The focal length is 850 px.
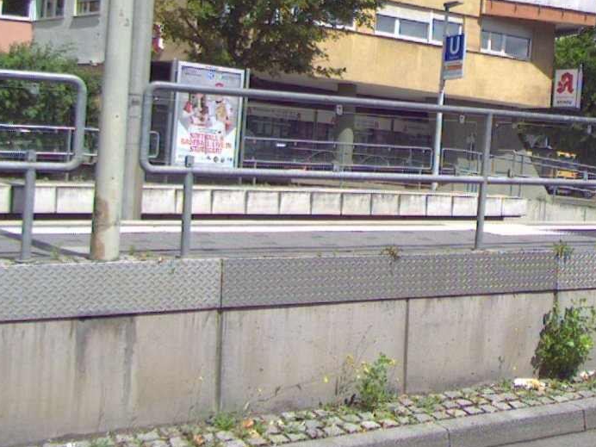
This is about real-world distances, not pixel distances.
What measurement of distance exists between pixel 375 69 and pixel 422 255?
25.8 meters

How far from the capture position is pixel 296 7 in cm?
2404

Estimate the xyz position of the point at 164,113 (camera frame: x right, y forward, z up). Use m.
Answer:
(-2.40, 15.62, 1.94)

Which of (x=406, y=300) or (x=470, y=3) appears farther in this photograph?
(x=470, y=3)

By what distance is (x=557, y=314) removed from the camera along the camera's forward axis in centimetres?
566

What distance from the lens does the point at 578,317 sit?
5.76 m

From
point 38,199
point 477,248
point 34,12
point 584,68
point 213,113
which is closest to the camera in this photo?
point 477,248

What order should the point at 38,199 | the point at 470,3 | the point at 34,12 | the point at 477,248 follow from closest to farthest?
the point at 477,248 < the point at 38,199 < the point at 470,3 < the point at 34,12

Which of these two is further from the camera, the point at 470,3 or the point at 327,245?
the point at 470,3

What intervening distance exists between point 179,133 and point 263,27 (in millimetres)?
8522

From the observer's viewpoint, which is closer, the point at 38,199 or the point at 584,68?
the point at 38,199

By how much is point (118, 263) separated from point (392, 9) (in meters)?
27.6

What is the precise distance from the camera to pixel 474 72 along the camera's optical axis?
3205 cm

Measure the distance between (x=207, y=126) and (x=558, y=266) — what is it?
11.2m

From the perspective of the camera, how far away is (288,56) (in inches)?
987

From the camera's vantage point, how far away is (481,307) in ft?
17.8

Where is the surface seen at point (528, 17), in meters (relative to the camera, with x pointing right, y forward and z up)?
(9.21, 32.80, 7.90)

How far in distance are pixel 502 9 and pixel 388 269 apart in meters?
28.9

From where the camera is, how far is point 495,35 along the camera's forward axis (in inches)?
1355

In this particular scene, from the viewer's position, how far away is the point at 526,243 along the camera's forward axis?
5.68 metres

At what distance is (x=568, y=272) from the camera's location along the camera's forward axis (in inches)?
225

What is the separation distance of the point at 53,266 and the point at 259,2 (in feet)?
64.1

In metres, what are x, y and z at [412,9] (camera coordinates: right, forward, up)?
(4.27, 30.83, 7.63)
